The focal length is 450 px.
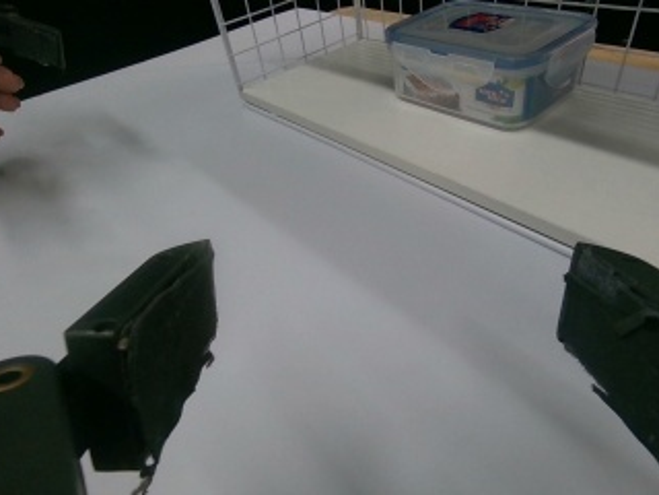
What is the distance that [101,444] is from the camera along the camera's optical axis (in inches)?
2.62

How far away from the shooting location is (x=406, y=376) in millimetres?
183

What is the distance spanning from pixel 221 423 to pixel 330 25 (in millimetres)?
533

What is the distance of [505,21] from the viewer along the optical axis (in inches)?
11.62

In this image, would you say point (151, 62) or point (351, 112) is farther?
point (151, 62)

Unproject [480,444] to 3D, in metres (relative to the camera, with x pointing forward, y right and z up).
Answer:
(0.158, 0.054, -0.070)

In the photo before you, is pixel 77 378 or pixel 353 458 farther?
pixel 353 458

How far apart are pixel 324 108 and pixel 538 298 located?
0.229 meters

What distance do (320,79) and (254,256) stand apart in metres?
0.218

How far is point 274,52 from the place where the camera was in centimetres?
52.9

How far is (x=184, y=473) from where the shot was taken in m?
0.167

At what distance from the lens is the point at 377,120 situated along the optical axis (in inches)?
12.91

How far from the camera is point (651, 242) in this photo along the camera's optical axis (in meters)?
0.197

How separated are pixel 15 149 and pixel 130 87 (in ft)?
0.468

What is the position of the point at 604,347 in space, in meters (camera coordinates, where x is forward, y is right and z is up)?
(0.078, 0.049, -0.018)

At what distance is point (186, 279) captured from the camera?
7.8 centimetres

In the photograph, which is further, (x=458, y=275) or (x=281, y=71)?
(x=281, y=71)

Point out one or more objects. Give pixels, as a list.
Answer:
- wire wall (287, 29)
